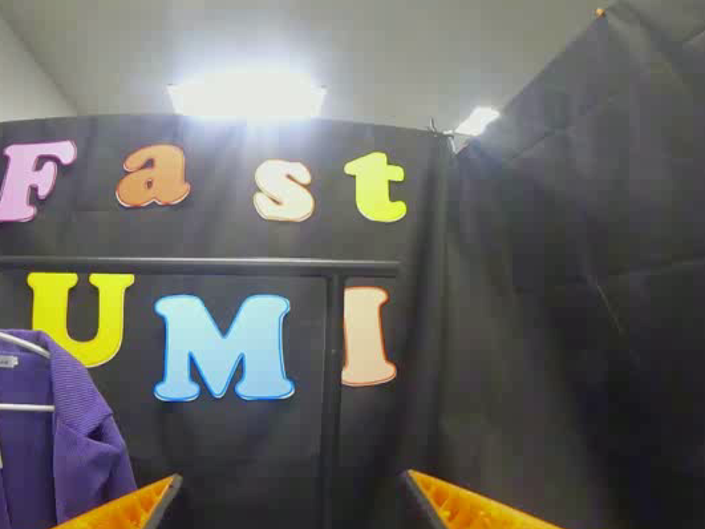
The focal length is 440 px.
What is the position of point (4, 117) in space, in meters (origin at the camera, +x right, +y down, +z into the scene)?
(-2.110, -1.105, 1.845)

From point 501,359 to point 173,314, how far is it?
0.824 metres

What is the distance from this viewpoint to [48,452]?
1.185 ft

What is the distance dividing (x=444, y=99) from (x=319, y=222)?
265.5 centimetres

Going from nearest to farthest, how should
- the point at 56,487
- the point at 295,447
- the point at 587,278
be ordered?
the point at 56,487 → the point at 587,278 → the point at 295,447

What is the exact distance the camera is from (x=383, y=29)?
2430 mm

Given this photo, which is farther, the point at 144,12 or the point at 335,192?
the point at 144,12

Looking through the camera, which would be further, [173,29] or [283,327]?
[173,29]

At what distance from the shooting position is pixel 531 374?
0.845 metres

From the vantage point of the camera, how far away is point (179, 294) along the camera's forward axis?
1.045 meters

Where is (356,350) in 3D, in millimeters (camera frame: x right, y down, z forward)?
(14, 258, 1115)

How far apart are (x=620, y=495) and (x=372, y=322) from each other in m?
0.805

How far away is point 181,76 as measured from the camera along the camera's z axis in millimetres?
2695

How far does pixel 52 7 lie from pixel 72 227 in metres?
2.005

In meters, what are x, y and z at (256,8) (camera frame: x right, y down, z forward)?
(-0.512, -1.792, 2.126)

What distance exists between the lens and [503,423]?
85.2 cm

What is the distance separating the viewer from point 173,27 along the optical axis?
84.58 inches

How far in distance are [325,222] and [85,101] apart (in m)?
2.877

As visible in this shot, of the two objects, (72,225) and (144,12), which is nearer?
(72,225)

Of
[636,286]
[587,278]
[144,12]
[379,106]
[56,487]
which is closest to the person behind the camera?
[56,487]

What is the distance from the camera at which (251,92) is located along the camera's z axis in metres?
3.041

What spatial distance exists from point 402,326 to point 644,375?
711 mm

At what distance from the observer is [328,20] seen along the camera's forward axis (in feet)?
7.581
